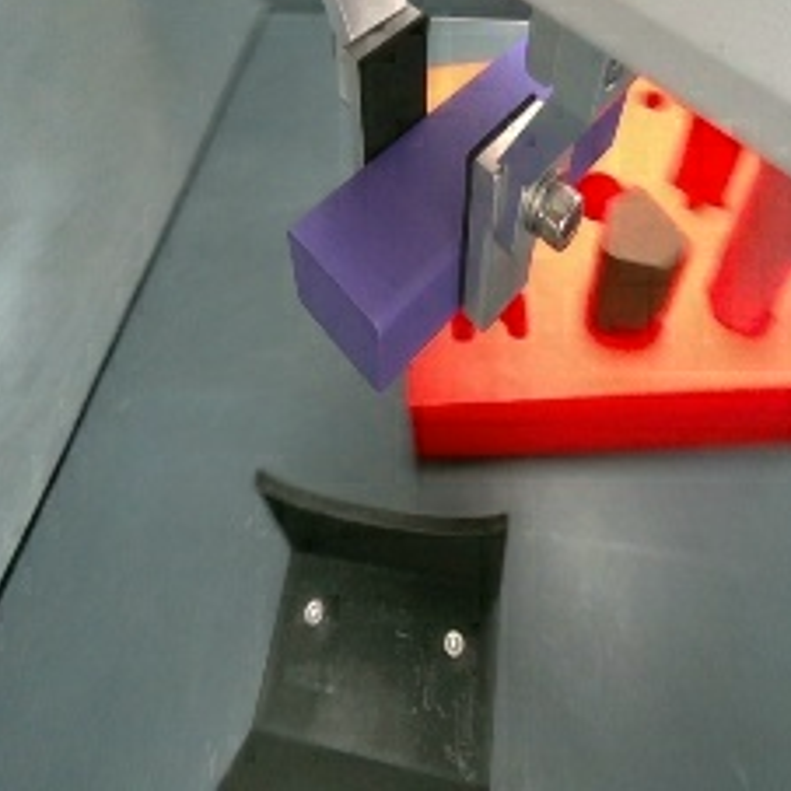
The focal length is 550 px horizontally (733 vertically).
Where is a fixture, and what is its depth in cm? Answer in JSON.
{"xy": [383, 631], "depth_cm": 28.8}
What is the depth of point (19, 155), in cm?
38.2
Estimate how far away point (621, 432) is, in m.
0.314
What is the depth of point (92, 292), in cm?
38.9
